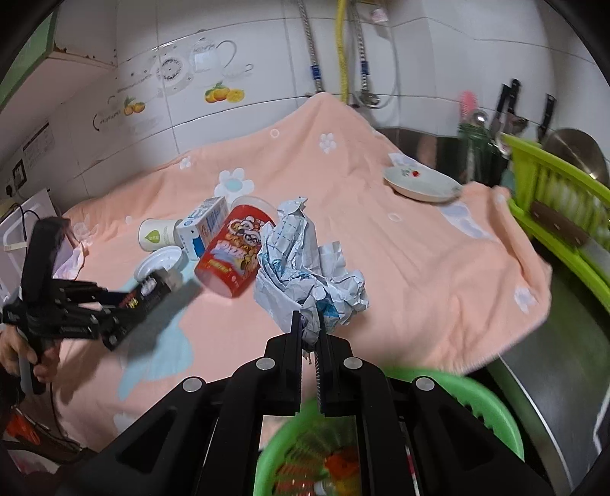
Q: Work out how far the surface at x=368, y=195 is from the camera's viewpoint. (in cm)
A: I'd say 43.4 centimetres.
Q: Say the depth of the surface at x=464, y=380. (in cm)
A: 17.9 centimetres from the camera.
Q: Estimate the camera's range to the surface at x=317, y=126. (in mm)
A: 483 millimetres.
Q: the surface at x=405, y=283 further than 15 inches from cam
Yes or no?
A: no
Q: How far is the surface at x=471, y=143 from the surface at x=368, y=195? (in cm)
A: About 34.2 centimetres.
